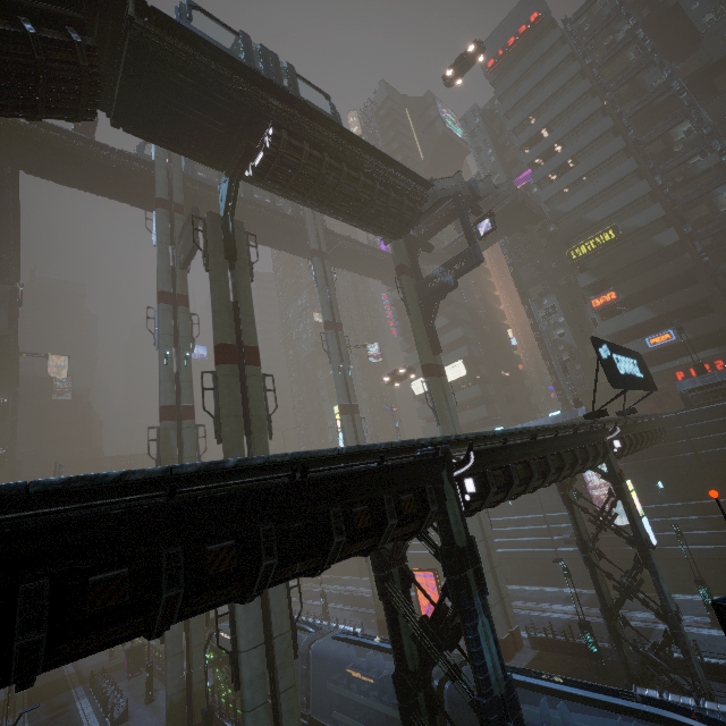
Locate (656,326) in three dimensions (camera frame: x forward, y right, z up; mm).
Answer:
(35406, 28602, 3596)

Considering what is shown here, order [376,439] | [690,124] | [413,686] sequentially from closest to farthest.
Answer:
[413,686] → [690,124] → [376,439]

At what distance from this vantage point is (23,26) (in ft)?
38.1

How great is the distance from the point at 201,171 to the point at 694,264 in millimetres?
49371

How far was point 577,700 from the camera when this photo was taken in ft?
32.2

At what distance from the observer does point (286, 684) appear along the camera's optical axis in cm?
1404

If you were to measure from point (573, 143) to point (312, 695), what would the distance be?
54.8 metres

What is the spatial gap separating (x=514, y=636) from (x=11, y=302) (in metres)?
61.5

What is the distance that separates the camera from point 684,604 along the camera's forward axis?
2414cm

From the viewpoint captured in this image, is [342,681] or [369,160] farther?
[369,160]

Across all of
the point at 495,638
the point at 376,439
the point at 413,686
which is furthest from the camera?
the point at 376,439

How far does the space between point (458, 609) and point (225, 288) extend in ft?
55.8

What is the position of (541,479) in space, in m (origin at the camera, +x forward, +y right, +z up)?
(12.51, 6.16, -4.01)

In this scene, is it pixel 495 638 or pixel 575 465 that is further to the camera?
pixel 575 465

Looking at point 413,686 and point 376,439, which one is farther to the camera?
point 376,439

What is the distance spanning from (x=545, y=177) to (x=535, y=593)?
45.1 meters

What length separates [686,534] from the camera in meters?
25.4

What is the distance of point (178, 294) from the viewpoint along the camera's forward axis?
2827 cm

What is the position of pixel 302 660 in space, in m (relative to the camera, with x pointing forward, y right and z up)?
(19.03, -3.18, -15.61)

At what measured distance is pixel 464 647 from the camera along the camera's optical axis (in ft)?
80.7

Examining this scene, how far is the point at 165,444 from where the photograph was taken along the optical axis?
2384cm

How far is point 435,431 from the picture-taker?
56.1 m

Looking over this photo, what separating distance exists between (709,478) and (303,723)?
29.2m
